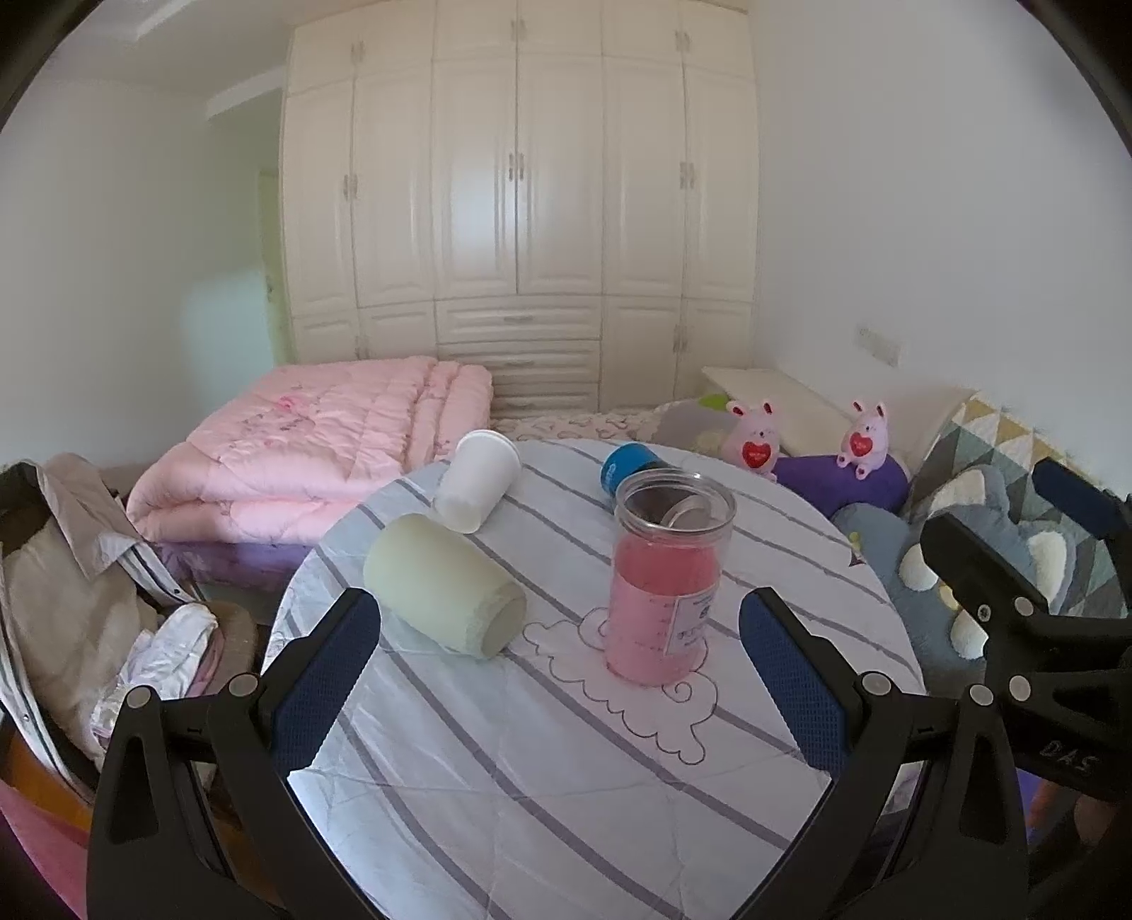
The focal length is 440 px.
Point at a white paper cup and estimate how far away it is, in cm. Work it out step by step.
Position in the image: (475, 490)
Edges: (448, 468), (503, 495)
Size in pixels = √((503 − 448)² + (495 − 468)²) = 61 px
Real size ≈ 6.0 cm
Depth = focal length × real size ÷ size in pixels = 440 × 6.0 ÷ 61 = 43.3 cm
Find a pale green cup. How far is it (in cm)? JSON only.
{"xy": [441, 584], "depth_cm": 27.1}
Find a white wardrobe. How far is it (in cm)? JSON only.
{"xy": [516, 199], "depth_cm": 171.2}
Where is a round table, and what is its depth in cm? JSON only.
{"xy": [537, 765], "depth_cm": 21.0}
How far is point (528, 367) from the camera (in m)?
2.089
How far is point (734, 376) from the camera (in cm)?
171.5
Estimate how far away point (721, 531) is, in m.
0.216
